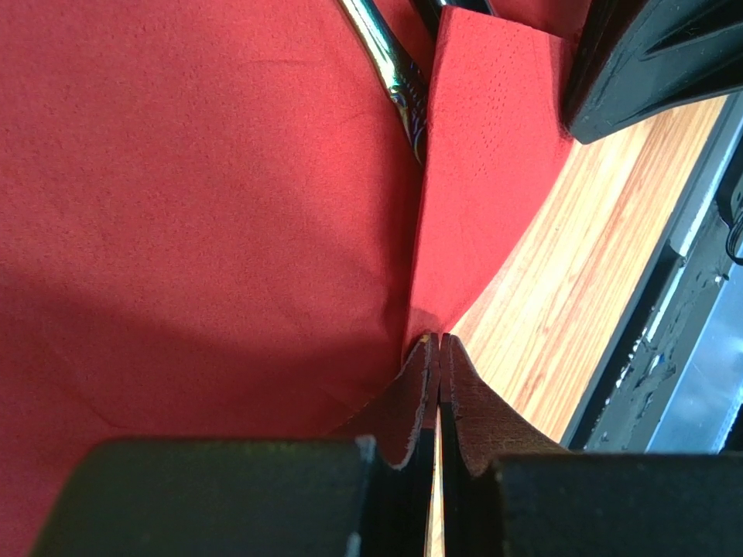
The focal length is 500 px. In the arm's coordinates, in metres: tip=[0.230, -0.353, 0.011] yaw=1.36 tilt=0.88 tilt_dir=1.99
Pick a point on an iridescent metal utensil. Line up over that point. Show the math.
Iridescent metal utensil: at (398, 70)
Going straight down, the gripper lands at: (438, 347)
Gap right in the image ≈ -0.015 m
Gap up in the image ≈ 0.076 m
Image right, in the arm's axes = (cos(yaw), sin(yaw)) = (cos(1.36), sin(1.36)) = (0.209, 0.978)
Image up, in the arm's axes = (-sin(yaw), cos(yaw)) = (-0.978, 0.209)
Move = gap right × image right + gap up × image up = -0.015 × (0.209, 0.978) + 0.076 × (-0.978, 0.209) = (-0.077, 0.001) m
New position = tip + move = (0.230, -0.353) + (-0.077, 0.001) = (0.153, -0.352) m
Distance to move = √((-0.077)² + 0.001²) = 0.077 m
Lined up already (within 0.02 m)? 0.077 ≥ 0.02, so no
